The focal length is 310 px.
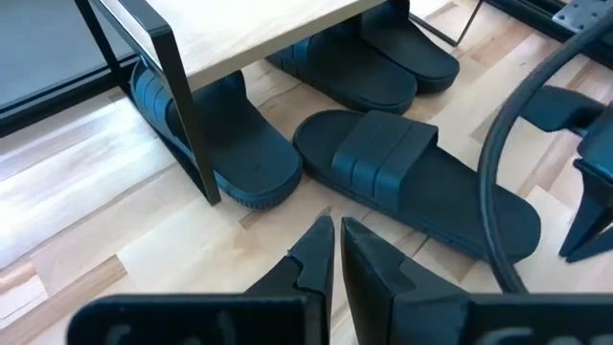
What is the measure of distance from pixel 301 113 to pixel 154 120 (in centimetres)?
15.5

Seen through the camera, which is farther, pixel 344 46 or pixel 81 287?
pixel 344 46

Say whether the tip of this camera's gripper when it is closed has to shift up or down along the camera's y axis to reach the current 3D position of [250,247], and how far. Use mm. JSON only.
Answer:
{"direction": "down", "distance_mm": 46}

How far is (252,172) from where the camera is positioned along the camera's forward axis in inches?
11.19

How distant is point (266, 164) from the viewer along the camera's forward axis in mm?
289

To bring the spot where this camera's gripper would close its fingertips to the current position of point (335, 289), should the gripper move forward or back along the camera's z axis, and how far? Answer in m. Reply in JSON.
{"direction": "forward", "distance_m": 0.156}

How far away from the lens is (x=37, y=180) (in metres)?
0.293

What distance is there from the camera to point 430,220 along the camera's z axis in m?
0.271

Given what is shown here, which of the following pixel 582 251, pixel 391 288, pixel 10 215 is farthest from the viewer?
pixel 10 215

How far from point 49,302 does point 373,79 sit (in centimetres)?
37.1

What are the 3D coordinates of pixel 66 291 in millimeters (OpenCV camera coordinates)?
(-195, 94, 247)

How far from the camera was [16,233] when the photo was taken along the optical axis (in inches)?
10.52

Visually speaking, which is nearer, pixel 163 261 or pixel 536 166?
pixel 163 261

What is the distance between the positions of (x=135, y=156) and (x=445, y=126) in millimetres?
349

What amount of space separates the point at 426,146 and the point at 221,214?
197 mm

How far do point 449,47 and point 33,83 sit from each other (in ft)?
1.744

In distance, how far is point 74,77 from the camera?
0.342m

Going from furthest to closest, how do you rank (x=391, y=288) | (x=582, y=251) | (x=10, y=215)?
1. (x=10, y=215)
2. (x=582, y=251)
3. (x=391, y=288)

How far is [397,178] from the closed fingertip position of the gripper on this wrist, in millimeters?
158

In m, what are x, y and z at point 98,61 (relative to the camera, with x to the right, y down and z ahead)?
(-0.250, -0.134, 0.363)

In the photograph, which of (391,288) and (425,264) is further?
(425,264)

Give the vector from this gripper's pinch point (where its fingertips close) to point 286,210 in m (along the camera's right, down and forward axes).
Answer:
(-0.032, 0.015, 0.190)

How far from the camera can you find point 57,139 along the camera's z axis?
31.8 cm

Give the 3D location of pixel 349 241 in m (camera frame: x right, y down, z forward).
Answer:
(0.011, 0.019, 0.087)

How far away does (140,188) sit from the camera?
298 mm

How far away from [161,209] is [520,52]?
0.533 m

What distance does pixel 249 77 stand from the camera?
1.262 ft
